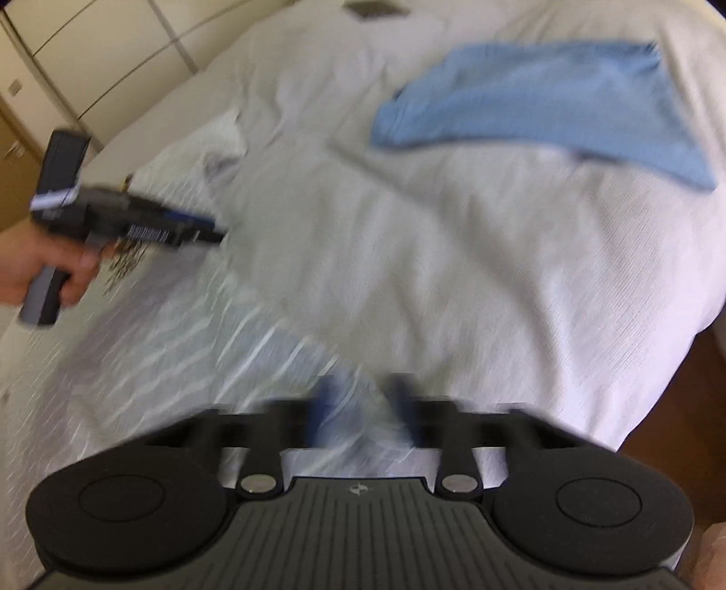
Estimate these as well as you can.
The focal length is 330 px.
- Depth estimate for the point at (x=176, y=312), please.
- Approx. 9.3 in
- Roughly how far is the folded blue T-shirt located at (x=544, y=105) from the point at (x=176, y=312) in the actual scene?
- Approx. 13.7 in
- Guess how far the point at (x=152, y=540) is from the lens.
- Approx. 1.5 in
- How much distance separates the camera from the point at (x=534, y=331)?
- Approx. 6.3 in
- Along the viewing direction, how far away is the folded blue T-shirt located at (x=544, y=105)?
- Approx. 8.5 in
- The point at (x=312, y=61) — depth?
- Approx. 15.6 in
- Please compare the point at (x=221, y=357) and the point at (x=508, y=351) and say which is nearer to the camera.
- The point at (x=508, y=351)
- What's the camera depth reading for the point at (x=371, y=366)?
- Approx. 7.0 in
